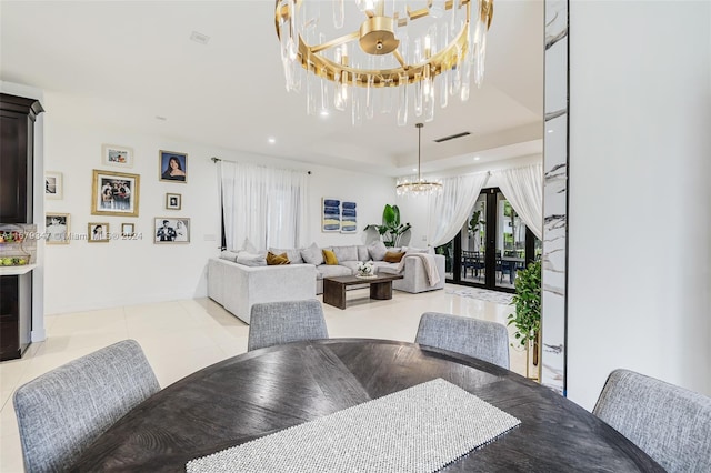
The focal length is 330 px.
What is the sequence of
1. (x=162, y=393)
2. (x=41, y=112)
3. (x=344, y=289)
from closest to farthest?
(x=162, y=393)
(x=41, y=112)
(x=344, y=289)

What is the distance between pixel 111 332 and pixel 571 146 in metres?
4.77

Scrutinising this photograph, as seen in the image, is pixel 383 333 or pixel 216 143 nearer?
pixel 383 333

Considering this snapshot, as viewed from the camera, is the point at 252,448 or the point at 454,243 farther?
the point at 454,243

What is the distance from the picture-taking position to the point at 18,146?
3.19 metres

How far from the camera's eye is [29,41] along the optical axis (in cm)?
263

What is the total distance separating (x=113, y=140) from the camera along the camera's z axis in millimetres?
4930

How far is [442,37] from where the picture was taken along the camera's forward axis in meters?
2.58

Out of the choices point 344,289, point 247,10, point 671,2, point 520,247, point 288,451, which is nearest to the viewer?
point 288,451

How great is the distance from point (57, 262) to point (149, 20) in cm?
396

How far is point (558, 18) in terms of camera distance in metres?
1.93

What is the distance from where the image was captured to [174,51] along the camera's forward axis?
276 cm

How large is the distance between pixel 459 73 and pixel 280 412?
1625 millimetres

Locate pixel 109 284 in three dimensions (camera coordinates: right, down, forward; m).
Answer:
(-3.70, 0.73, 4.95)

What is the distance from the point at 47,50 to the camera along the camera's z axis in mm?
2758

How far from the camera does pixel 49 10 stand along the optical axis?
2.27 meters

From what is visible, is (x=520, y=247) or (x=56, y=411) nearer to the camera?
(x=56, y=411)

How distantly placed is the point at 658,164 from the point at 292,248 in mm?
5777

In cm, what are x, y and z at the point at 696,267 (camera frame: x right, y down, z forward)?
(158, 14, 153)

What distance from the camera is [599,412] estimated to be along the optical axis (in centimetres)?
102

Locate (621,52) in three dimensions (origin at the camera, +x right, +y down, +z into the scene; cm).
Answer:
(140, -96, 173)

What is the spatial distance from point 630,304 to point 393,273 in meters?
4.50

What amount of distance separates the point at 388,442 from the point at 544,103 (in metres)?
2.09
